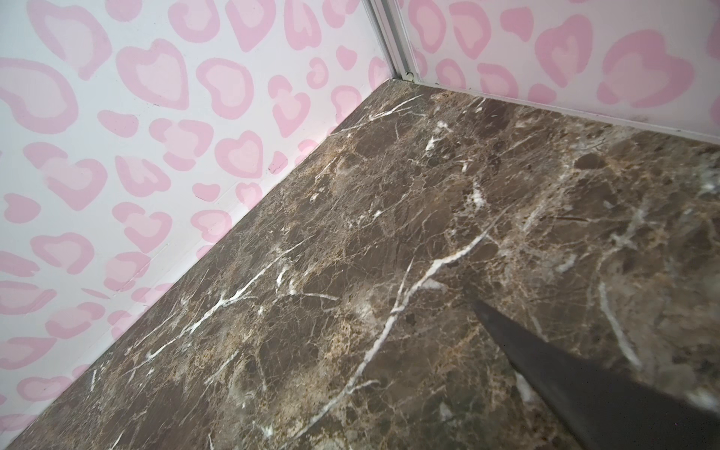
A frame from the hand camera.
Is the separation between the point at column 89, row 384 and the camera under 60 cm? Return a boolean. true
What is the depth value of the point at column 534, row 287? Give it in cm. 17.0
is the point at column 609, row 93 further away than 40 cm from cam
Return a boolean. false
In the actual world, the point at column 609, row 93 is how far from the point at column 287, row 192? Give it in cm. 40.3
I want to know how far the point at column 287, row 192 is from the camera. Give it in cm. 41.6
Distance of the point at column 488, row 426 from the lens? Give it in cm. 14.1
